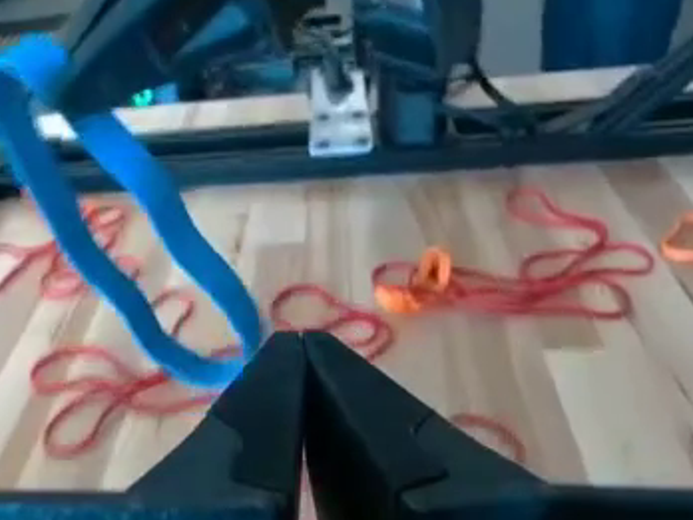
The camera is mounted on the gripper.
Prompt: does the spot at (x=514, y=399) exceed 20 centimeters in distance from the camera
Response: Yes.

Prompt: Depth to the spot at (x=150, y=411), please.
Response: 33 centimeters.

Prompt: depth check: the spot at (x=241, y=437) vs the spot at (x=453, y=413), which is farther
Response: The spot at (x=453, y=413).

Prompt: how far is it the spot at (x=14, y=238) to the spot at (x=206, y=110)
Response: 25 centimeters.

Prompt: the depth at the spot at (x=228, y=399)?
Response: 8 centimeters.

